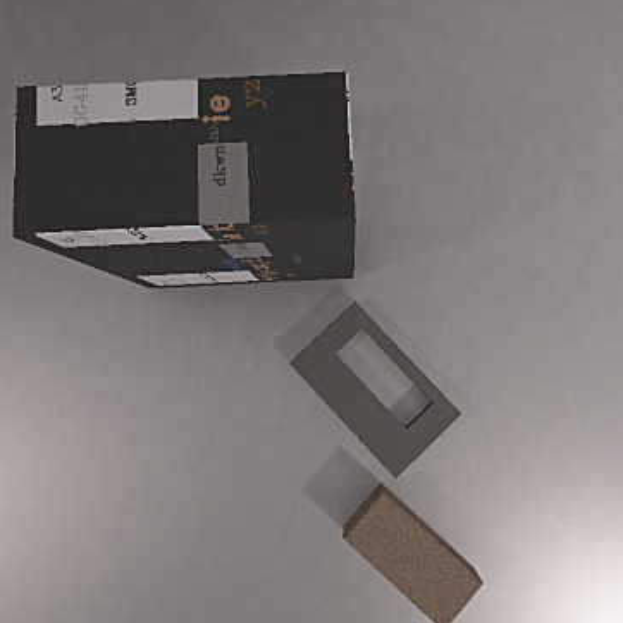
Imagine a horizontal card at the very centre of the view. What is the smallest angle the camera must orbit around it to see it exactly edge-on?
84°

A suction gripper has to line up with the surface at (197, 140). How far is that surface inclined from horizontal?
0°

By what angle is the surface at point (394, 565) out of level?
0°

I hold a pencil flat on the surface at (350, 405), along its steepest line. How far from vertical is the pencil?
90°

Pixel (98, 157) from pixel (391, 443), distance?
201 mm

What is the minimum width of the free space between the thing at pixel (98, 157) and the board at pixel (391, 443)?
14 mm

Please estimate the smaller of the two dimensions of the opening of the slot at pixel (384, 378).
20 mm

